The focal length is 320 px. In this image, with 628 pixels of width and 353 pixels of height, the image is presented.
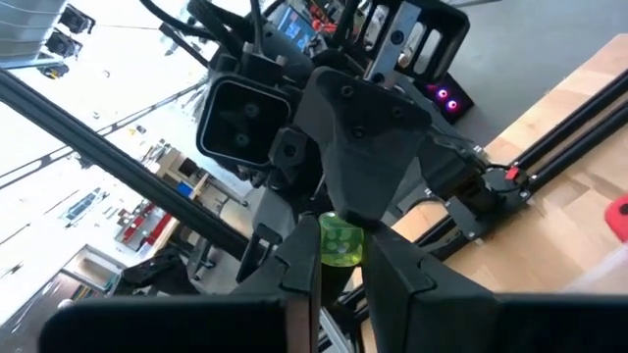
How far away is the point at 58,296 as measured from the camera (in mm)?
3813

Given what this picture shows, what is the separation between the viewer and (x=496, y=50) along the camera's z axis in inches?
109.41

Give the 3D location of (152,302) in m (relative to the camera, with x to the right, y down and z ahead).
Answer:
(-0.017, 0.014, 0.034)

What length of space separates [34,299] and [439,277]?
5.00m

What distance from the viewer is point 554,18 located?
7.826 feet

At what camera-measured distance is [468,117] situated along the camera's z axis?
2.45 meters

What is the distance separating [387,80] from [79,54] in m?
4.94

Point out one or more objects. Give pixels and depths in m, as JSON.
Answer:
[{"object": "small green die", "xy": [341, 240], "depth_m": 0.108}]

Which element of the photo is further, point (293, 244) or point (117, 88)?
point (117, 88)

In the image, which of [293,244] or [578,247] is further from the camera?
[578,247]

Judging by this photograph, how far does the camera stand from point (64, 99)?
391.2 cm

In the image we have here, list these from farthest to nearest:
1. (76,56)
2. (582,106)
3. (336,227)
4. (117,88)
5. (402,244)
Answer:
1. (117,88)
2. (76,56)
3. (582,106)
4. (336,227)
5. (402,244)

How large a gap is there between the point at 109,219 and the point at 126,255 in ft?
1.76

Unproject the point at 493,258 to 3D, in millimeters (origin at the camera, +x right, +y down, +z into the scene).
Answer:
(299, 138, 528)

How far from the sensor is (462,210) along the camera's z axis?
609mm

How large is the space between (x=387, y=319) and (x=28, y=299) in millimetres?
4984

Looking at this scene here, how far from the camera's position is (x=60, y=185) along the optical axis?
3996 millimetres

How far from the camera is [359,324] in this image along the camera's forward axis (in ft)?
2.19
